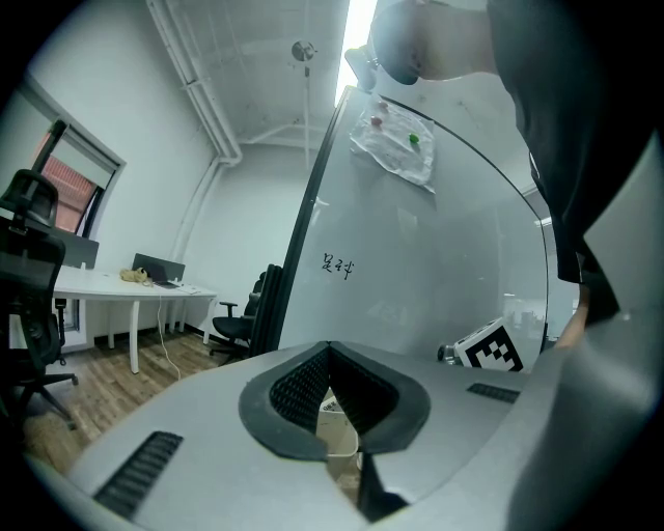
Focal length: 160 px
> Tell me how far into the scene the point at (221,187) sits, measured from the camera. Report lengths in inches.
80.2 inches
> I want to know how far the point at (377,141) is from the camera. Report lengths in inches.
11.1 inches
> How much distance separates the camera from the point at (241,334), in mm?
1435 millimetres
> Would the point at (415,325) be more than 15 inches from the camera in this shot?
no
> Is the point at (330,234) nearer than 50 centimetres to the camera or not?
yes
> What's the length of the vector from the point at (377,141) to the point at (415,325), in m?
0.382 metres
